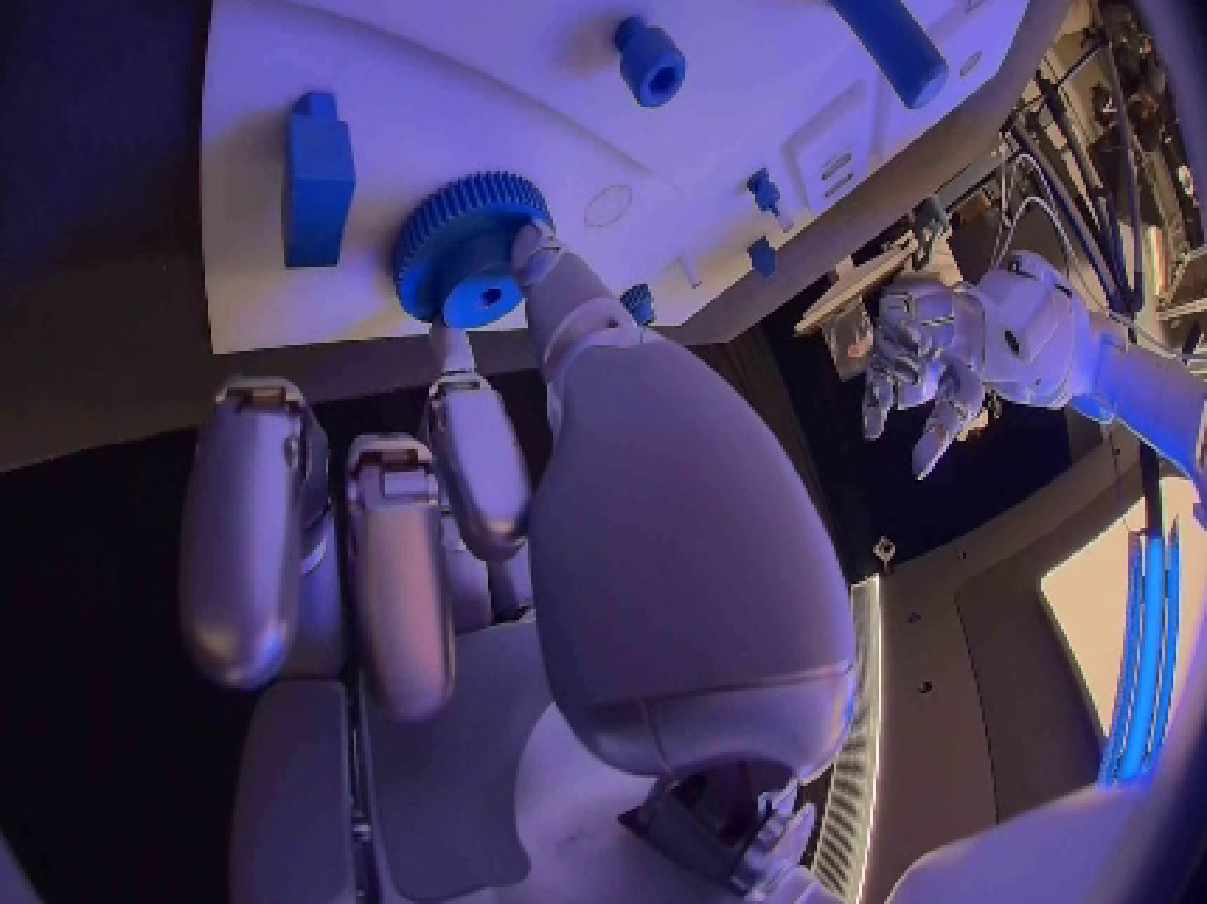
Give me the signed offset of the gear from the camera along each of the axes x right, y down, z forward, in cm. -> (-2.6, -3.8, 11.5)
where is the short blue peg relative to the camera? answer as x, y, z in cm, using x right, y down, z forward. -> (2.0, -5.5, 6.5)
